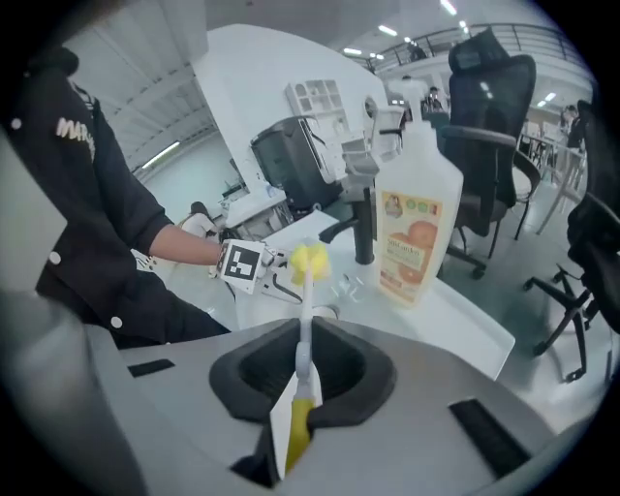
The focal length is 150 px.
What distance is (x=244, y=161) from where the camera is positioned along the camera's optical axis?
157.8 centimetres

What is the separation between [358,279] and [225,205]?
7.108 ft

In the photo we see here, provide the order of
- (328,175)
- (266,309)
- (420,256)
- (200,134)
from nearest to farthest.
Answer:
(420,256)
(266,309)
(328,175)
(200,134)

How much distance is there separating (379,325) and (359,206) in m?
0.24

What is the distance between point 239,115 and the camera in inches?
49.99

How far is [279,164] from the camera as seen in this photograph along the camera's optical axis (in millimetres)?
1432

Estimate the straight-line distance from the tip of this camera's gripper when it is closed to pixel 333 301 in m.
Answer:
0.34

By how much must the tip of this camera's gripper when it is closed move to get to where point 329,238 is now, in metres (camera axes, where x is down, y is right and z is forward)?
(-0.066, 0.045, 0.158)

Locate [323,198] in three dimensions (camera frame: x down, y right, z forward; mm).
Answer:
(-563, 169, 1672)

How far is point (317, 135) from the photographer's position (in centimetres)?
138.6

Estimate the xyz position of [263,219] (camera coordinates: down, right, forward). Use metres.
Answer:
(-0.215, -0.366, 1.156)

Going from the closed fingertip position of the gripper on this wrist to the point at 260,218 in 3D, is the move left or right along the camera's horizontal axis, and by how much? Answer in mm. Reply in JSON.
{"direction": "left", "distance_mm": 386}

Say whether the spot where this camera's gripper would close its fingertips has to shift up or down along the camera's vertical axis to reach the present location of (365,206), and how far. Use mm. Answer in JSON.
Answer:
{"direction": "up", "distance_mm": 125}

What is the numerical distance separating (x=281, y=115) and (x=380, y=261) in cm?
296.0

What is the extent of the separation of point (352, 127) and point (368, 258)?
3367 millimetres

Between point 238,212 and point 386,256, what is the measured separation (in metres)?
1.13

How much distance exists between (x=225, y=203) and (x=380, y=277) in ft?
7.25

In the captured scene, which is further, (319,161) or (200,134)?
(200,134)

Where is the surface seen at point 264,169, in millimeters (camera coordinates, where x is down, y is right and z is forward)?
(-941, -537, 1634)

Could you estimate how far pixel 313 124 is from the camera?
1.32m

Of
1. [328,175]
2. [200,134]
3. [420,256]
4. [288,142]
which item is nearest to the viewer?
[420,256]

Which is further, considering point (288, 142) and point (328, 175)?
point (328, 175)

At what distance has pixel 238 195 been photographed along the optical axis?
6.476 feet

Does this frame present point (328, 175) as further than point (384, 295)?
Yes

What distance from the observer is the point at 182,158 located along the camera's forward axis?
334.3 centimetres

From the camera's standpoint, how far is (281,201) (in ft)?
3.52

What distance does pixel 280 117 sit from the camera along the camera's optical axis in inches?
79.73
